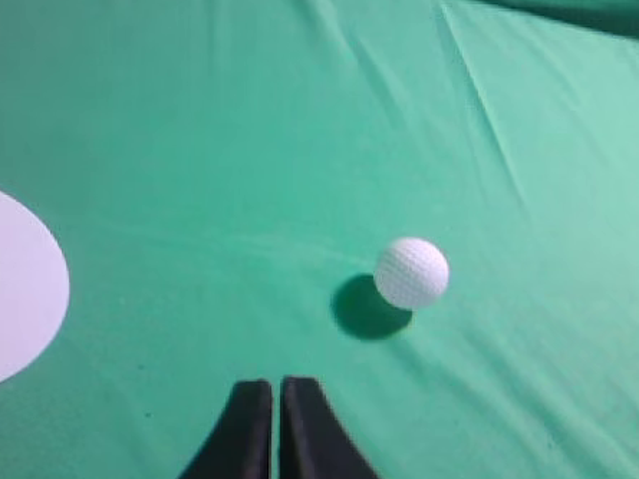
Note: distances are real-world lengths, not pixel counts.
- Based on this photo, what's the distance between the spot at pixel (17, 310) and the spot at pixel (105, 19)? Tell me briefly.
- It comes to 26.0 centimeters.
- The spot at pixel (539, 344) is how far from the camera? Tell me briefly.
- 42.8 centimeters.
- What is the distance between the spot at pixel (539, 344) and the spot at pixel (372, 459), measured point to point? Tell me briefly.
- 14.4 centimeters or so.
